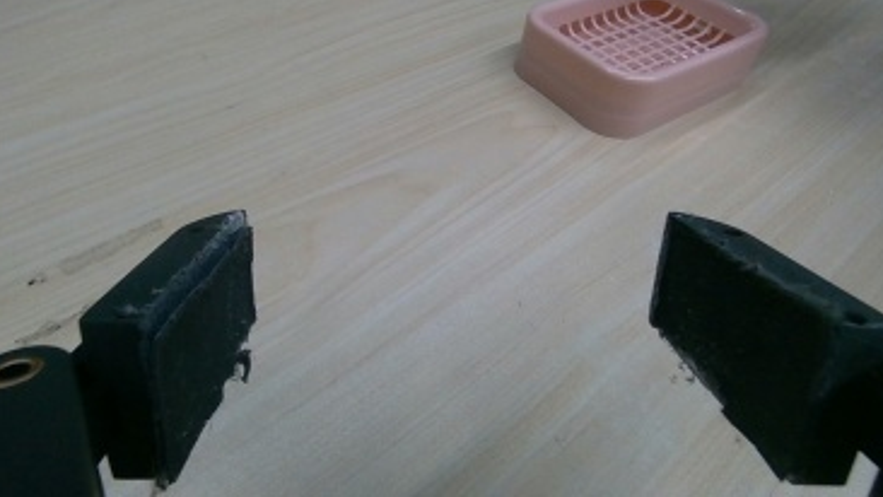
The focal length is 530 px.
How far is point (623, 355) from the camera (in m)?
0.186
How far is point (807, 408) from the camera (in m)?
0.067
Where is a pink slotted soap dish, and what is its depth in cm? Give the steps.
Position in the image: (640, 47)
Edges: (532, 84), (765, 24)
Apparent size = sqrt((765 - 532)^2 + (84 - 24)^2) = 241 px
True size ≈ 13.2 cm
Distance = focal length * true size / apparent size = 530 * 13.2 / 241 = 29.0 cm
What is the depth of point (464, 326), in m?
0.191
